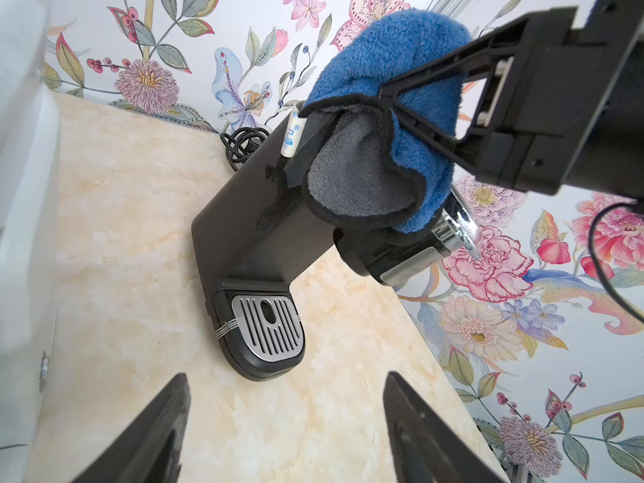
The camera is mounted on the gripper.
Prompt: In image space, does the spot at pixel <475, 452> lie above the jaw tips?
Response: no

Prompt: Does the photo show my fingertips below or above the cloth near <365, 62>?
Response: below

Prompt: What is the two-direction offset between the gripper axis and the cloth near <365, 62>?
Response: 4.6 centimeters to the right, then 10.2 centimeters up

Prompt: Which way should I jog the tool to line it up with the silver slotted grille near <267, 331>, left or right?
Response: left

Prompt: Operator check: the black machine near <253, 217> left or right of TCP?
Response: left

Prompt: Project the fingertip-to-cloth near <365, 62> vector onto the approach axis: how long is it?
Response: 12.6 centimeters

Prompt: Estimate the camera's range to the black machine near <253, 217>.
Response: 25.4 centimeters

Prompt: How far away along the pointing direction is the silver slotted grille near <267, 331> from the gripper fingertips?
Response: 14.6 centimeters

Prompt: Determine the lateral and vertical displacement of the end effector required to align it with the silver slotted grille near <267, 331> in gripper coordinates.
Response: 2.2 centimeters to the left, then 12.1 centimeters down

